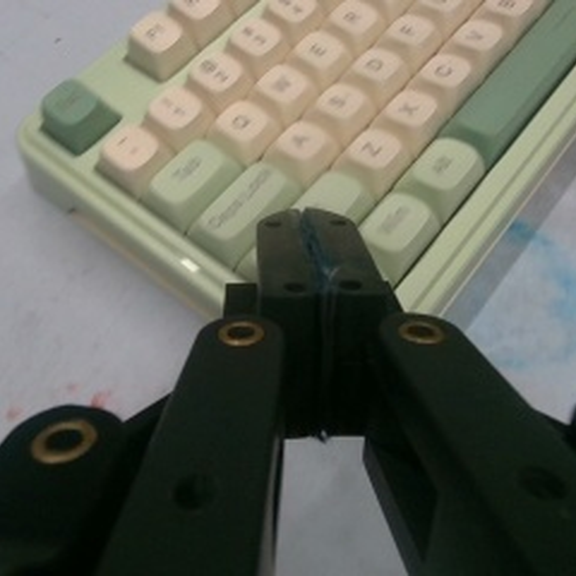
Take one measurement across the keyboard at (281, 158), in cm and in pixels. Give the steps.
Real size ≈ 16.5 cm
Edge pixels: (25, 158), (555, 158)
Size in pixels = 555 − 25 = 530 px
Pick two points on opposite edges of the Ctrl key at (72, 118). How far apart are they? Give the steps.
Real size ≈ 1.9 cm
Edge pixels: (55, 138), (95, 93)
Size in pixels = √((95 − 55)² + (138 − 93)²) = 60 px
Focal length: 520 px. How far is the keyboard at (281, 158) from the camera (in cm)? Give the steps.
Depth = focal length × real size ÷ size in pixels = 520 × 16.5 ÷ 530 = 16.2 cm
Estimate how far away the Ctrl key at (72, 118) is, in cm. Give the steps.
Depth = focal length × real size ÷ size in pixels = 520 × 1.9 ÷ 60 = 16.5 cm
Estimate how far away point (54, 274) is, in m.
0.178
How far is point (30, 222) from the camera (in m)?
0.190
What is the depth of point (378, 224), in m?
0.139
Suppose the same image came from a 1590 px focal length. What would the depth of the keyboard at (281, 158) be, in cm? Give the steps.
Depth = focal length × real size ÷ size in pixels = 1590 × 16.5 ÷ 530 = 49.5 cm
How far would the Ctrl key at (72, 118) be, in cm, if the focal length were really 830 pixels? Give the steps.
Depth = focal length × real size ÷ size in pixels = 830 × 1.9 ÷ 60 = 26.3 cm
